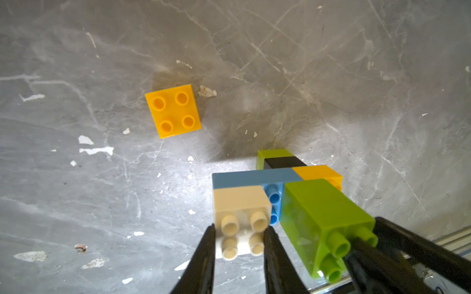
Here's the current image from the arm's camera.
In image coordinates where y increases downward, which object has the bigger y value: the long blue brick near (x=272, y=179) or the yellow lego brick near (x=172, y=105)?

The long blue brick.

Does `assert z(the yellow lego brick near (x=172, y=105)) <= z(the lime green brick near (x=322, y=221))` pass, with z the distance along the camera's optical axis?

No.

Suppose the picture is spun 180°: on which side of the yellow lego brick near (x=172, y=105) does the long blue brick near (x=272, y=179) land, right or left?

Left.

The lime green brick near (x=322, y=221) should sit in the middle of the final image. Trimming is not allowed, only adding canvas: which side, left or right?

Right.

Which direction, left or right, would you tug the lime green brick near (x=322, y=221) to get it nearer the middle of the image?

Left.

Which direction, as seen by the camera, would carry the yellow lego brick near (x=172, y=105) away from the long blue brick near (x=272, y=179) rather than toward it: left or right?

Left.

